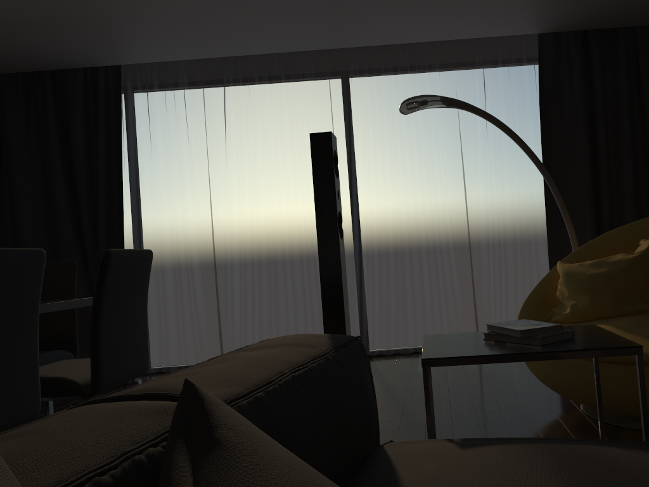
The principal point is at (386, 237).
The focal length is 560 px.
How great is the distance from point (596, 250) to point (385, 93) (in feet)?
7.75

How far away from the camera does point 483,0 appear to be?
12.2 feet

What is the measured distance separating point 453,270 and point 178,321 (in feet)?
7.87

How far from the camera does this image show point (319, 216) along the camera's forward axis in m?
1.79

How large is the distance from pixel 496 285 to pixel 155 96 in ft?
11.0

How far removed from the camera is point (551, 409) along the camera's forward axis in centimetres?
288

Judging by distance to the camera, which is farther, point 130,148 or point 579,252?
point 130,148

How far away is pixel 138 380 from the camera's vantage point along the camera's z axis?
4.53 m

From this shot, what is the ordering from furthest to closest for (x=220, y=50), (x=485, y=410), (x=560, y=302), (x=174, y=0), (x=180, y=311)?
1. (x=180, y=311)
2. (x=220, y=50)
3. (x=174, y=0)
4. (x=560, y=302)
5. (x=485, y=410)

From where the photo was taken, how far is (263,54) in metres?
4.84

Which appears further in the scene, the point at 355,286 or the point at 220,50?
the point at 355,286

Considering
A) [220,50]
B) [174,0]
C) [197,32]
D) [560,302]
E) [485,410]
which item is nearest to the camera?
[485,410]

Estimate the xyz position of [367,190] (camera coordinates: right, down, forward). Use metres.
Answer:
(-0.15, -0.41, 4.82)

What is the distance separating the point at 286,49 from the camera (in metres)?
4.30

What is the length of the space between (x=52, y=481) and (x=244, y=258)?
14.1 ft

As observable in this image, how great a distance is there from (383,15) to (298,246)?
202cm

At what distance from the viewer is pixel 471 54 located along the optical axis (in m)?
4.87

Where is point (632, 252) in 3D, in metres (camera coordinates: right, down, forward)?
(1.38, 0.08, 3.11)

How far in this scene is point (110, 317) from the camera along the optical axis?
87.6 inches

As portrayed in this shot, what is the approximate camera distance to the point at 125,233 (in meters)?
4.81

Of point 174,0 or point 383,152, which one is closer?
point 174,0

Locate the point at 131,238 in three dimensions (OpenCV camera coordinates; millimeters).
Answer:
(-2163, 7, 4741)

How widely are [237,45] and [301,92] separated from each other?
803 millimetres
